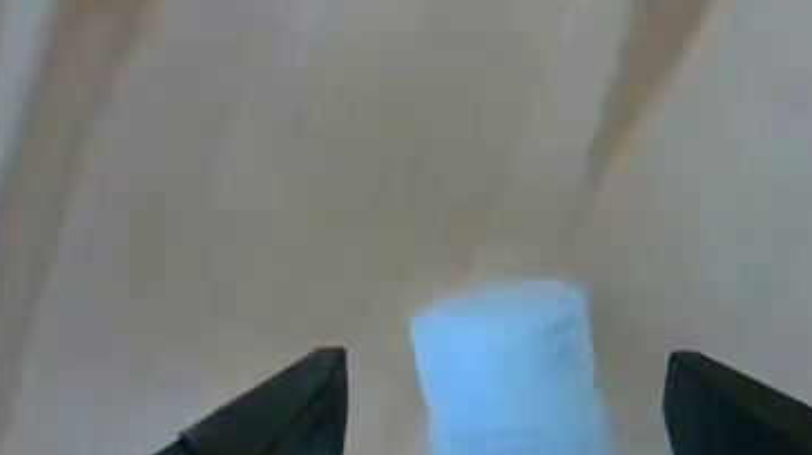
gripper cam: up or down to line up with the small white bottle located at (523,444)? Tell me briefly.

The answer is down.

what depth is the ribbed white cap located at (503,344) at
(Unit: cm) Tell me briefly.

Close to 13.4 centimetres.

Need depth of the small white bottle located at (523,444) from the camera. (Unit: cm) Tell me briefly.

Maybe 13.5 centimetres.

